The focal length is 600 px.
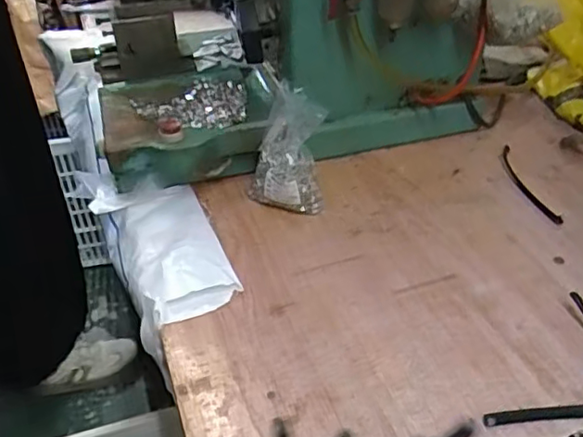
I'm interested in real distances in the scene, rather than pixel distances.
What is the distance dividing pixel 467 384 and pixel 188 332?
21.8 centimetres

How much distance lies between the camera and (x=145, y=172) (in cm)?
59.2

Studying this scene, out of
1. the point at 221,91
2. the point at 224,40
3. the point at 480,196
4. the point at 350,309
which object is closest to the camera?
the point at 350,309

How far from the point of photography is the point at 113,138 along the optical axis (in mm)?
602

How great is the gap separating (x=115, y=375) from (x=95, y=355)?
0.220ft

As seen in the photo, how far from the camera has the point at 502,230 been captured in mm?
570

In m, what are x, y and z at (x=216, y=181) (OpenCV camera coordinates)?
(-0.082, -0.041, 0.646)

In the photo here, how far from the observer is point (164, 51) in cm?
72.7

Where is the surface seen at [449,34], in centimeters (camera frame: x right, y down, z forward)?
(16.5, -19.1, 62.0)

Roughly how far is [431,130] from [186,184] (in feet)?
0.947

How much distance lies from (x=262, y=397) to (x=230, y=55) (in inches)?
20.66

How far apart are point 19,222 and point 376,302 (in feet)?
2.847

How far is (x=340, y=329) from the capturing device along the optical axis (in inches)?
18.77

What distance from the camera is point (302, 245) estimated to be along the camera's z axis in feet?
1.838

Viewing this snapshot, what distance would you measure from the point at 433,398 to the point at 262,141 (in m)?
0.304

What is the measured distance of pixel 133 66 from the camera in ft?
2.375

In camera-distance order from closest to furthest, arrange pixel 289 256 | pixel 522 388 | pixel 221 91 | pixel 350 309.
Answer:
pixel 522 388, pixel 350 309, pixel 289 256, pixel 221 91

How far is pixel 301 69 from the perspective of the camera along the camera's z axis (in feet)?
1.975

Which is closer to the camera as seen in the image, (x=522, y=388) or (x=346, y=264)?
(x=522, y=388)

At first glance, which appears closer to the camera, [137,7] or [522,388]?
[522,388]

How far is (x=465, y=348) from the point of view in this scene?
18.08 inches

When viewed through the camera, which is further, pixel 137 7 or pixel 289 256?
pixel 137 7

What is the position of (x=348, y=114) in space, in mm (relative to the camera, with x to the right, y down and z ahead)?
(63, -117, 670)
